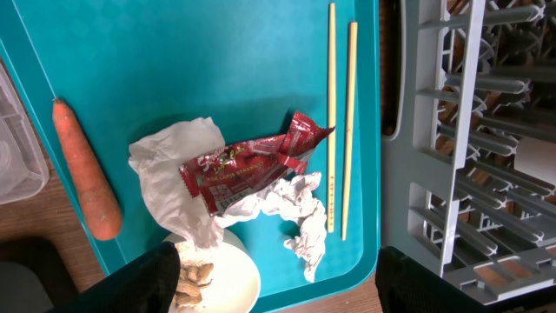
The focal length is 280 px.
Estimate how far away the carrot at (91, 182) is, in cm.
24.3
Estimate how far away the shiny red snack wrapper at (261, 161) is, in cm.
24.1
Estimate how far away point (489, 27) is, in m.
0.27
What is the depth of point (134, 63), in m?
0.24
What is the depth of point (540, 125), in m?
0.26
